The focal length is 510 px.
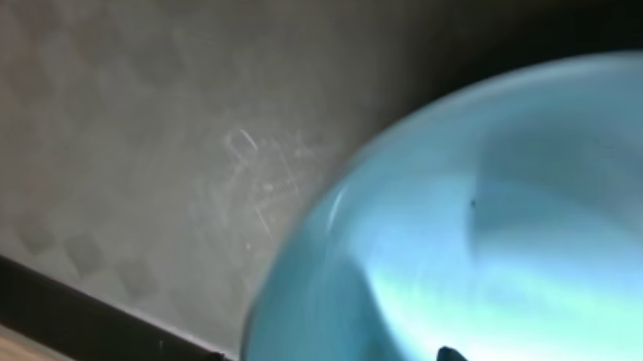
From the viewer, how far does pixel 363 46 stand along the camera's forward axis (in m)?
0.118

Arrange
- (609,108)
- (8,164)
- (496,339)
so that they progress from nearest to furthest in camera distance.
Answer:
(609,108) → (496,339) → (8,164)

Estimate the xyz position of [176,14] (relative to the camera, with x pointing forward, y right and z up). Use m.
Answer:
(0.125, -0.035, 0.040)

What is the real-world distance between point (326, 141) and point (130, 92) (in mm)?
53

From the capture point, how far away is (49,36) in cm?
13.3

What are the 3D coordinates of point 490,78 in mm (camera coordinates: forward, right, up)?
(114, 38, 22)

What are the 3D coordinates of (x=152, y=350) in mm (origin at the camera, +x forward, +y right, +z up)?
(147, -50, -51)

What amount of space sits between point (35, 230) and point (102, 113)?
0.147 ft

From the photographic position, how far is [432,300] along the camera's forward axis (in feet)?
0.405

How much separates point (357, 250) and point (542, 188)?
0.043 meters

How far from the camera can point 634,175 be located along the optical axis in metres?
0.106

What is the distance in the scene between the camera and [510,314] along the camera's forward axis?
0.121 metres

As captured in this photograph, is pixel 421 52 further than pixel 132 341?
No

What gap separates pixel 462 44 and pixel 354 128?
3.1 cm

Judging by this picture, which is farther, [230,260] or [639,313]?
[230,260]

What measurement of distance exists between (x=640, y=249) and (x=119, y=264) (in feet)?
0.442

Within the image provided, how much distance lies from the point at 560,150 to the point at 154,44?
0.098m

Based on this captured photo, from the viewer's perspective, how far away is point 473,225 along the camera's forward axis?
11.7 centimetres

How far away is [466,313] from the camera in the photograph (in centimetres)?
12.3

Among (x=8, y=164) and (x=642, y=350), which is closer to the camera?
(x=642, y=350)

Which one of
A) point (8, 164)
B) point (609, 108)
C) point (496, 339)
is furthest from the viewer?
point (8, 164)

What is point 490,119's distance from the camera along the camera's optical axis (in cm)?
10.7

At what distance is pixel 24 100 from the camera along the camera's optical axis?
140mm
